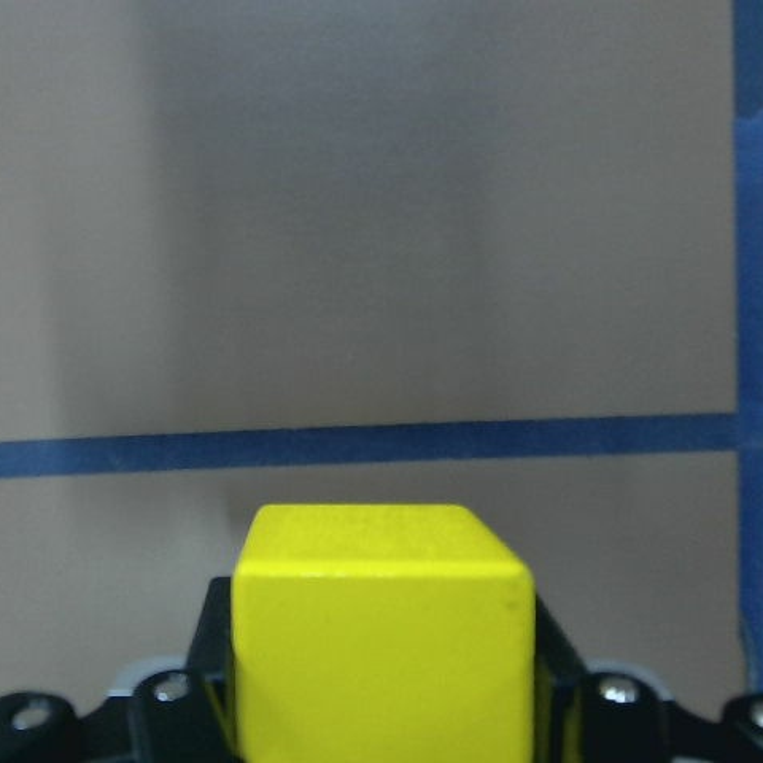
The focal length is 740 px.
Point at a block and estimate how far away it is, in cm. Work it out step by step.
Pixel: (383, 623)
Edge pixels: (232, 634), (533, 634)
Size in the image = 533 − 232 = 301 px
Physical size ≈ 5.0 cm
Distance = focal length × physical size ÷ size in the image = 740 × 5.0 ÷ 301 = 12.3 cm
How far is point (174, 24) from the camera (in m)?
0.196
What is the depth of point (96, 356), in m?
0.202
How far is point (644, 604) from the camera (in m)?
0.203
